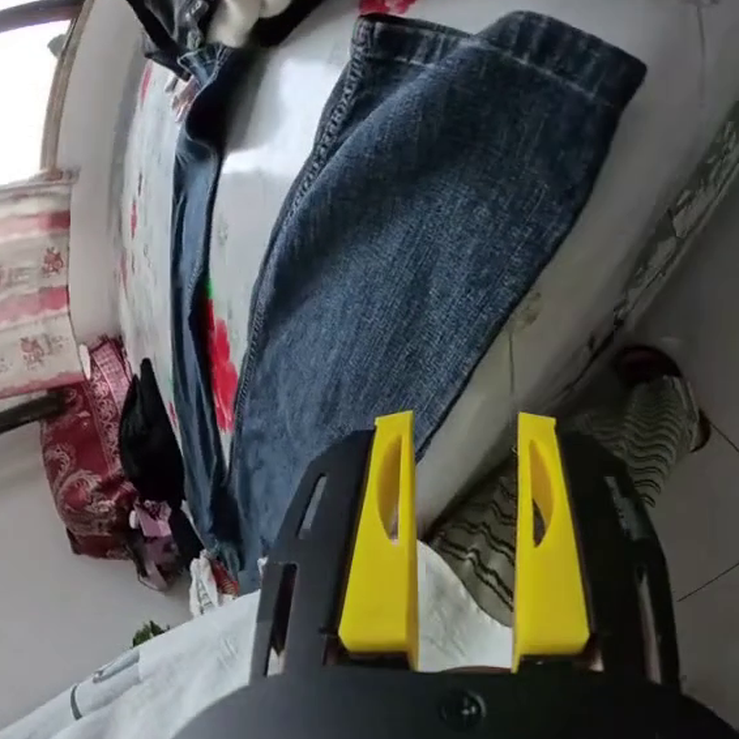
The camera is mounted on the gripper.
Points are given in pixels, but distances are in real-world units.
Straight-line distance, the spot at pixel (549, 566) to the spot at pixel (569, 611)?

1.1 centimetres.

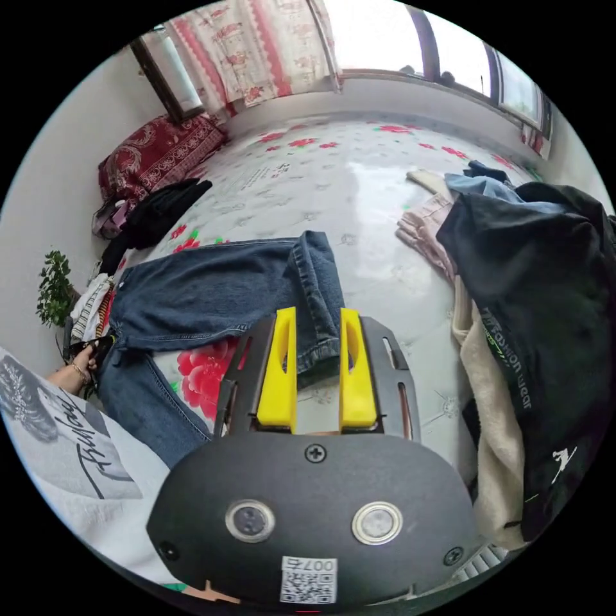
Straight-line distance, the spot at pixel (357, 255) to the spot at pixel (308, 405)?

30.0 centimetres.

